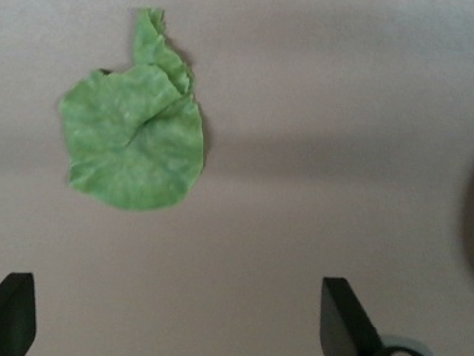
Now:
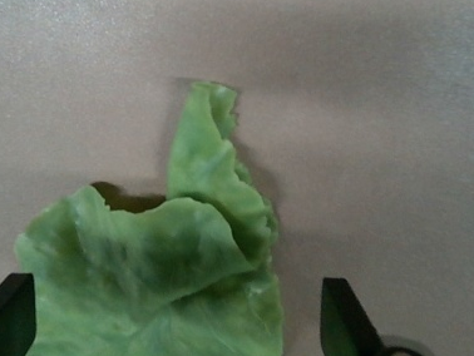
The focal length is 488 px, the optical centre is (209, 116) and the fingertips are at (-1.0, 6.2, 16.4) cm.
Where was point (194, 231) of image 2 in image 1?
[150, 80]
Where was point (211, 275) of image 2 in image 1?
[162, 104]
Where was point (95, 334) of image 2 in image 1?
[107, 149]
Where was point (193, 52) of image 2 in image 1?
out of view
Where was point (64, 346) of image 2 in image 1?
[91, 162]
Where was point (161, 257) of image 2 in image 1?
[135, 99]
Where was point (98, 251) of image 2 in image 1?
[102, 102]
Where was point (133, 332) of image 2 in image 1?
[127, 143]
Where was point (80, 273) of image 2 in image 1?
[95, 116]
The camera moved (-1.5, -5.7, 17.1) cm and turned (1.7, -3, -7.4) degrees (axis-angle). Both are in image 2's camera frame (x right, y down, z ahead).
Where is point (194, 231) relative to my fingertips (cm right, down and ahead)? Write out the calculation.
Match in image 1: (150, 80)
Lens distortion: small
Corrected for the turn = (150, 80) rotated by (-1.7, 3, 7.4) degrees = (180, 89)
Shift in y = 89 − 231 = -142 px
Pixels from centre = 89 − 116 = -27 px
Depth = (focal length × move down − pixels from centre × move ahead) ÷ shift = (488 × (-5.7) − (-27) × 17.1) ÷ (-142) = (-2781.6 − (-461.7)) ÷ (-142) = -2319.9 ÷ (-142) = 16.3 cm
Right of the camera = (x − centre x) × depth ÷ focal length = (194 − 209) × 16.3 ÷ 488 = -0.5 cm
Down from the camera = (y − centre y) × depth ÷ focal length = (231 − 116) × 16.3 ÷ 488 = 3.8 cm
Offset = (right, down, depth) − fingertips = (-0.5, 3.8, 16.3) − (-1.0, 6.2, 16.4) = (0.5, -2.4, -0.1) cm
If I closed now, would that point be between the fingertips? no
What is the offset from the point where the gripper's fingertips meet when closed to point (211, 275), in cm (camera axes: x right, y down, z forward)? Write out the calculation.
Match in image 1: (162, 104)
Lens distortion: small
Corrected for the turn = (162, 104) rotated by (-1.7, 3, 7.4) degrees = (189, 114)
Shift in y = 114 − 275 = -161 px
Pixels from centre = 114 − 116 = -2 px
Depth = (focal length × move down − pixels from centre × move ahead) ÷ shift = (488 × (-5.7) − (-2) × 17.1) ÷ (-161) = (-2781.6 − (-34.2)) ÷ (-161) = -2747.4 ÷ (-161) = 17.1 cm
Right of the camera = (x − centre x) × depth ÷ focal length = (211 − 209) × 17.1 ÷ 488 = 0.1 cm
Down from the camera = (y − centre y) × depth ÷ focal length = (275 − 116) × 17.1 ÷ 488 = 5.6 cm
Offset = (right, down, depth) − fingertips = (0.1, 5.6, 17.1) − (-1.0, 6.2, 16.4) = (1.1, -0.6, 0.7) cm
If I closed now, would that point be between the fingertips? maybe
